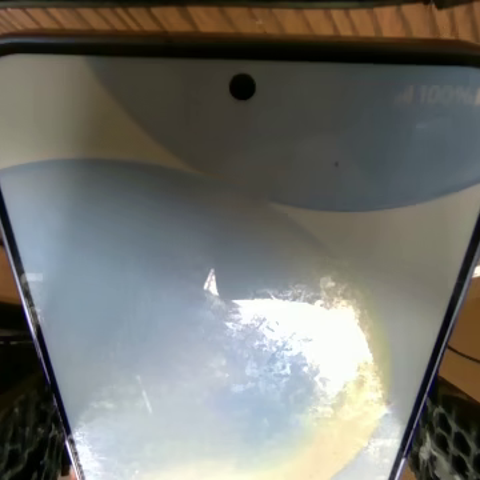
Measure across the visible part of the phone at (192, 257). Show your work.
Actual span: about 7.4 cm
Edges: (10, 256), (474, 260)
Apparent span = sqrt((474 - 10)^2 + (260 - 256)^2) = 464 px
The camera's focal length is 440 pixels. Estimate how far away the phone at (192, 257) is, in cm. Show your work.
Distance = focal length * actual span / apparent span = 440 * 7.4 / 464 = 7.0 cm
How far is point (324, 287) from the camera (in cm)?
7.2
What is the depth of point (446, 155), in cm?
6.0
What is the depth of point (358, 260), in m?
0.07
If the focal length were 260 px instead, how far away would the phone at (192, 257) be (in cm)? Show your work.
Distance = focal length * actual span / apparent span = 260 * 7.4 / 464 = 4.1 cm
